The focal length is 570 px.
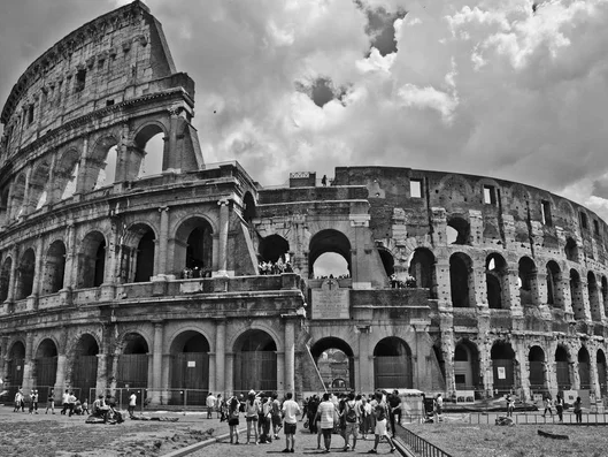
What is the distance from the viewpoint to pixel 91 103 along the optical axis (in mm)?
29934

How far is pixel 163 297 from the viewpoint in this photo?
79.4 feet

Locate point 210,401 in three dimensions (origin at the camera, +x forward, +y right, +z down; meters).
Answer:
(20.38, -3.30, 6.12)

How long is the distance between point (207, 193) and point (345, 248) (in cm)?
900

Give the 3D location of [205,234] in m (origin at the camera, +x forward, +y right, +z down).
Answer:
(27.77, -4.78, 0.28)

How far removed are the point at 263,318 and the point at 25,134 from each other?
21246 millimetres

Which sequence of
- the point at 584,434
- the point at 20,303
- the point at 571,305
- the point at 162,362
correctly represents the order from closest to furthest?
the point at 584,434 → the point at 162,362 → the point at 20,303 → the point at 571,305

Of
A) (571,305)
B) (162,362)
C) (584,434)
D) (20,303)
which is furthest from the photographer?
(571,305)

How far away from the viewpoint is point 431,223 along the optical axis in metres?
30.7

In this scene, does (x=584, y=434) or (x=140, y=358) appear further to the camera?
(x=140, y=358)

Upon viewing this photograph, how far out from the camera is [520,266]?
3364 cm

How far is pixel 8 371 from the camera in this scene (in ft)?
96.2

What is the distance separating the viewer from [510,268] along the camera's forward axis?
31597mm

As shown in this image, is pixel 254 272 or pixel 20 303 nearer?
pixel 254 272

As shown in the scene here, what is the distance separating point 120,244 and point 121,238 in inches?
10.6

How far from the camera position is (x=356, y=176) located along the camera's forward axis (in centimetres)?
3059

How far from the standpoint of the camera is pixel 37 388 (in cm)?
2704

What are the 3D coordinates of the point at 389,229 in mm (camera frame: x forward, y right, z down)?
(30120, 4466, 62)

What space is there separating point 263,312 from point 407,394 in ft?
21.4

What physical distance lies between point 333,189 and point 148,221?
8992mm

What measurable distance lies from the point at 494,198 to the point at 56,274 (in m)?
24.0

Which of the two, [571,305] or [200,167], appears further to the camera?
[571,305]

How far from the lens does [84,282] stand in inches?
1078
